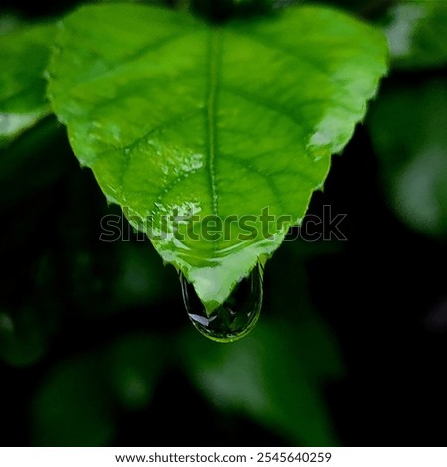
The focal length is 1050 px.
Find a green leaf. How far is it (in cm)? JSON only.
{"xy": [213, 123], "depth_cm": 7.6}
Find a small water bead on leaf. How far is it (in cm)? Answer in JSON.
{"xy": [228, 311], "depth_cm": 7.9}
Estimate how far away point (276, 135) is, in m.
0.08
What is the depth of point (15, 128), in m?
0.09
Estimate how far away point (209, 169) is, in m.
0.07
